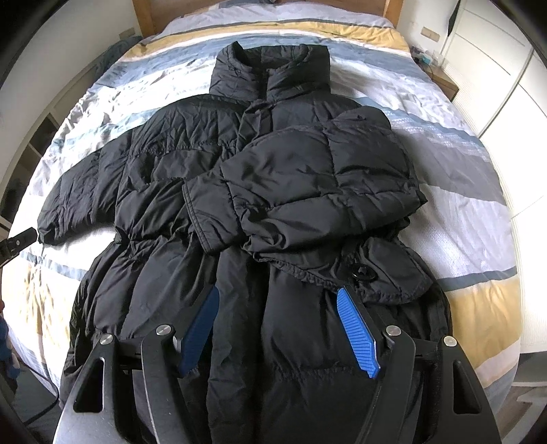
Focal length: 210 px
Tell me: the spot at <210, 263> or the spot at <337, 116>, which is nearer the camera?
The spot at <210, 263>
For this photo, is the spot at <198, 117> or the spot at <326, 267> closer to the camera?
The spot at <326, 267>
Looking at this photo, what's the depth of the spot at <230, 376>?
~17 centimetres
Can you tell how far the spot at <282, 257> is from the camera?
~22 centimetres
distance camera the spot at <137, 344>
~6 centimetres
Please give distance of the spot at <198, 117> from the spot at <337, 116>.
~26 centimetres
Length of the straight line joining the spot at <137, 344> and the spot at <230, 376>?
~14 centimetres
